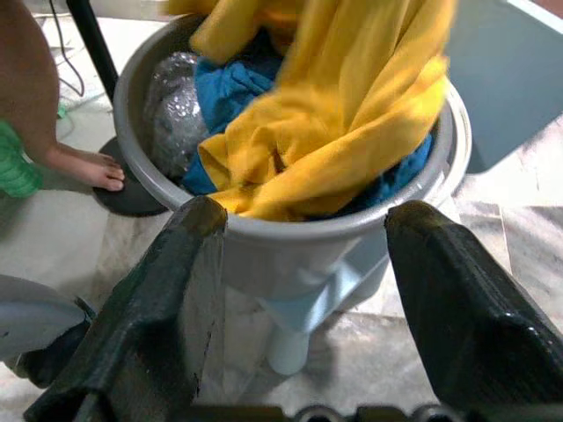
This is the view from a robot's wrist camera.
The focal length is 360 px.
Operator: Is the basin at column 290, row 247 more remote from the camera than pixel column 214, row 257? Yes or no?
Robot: yes
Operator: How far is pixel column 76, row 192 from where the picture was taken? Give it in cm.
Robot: 95.8 cm
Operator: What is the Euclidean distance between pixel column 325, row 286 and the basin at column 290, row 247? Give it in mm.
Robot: 344 mm
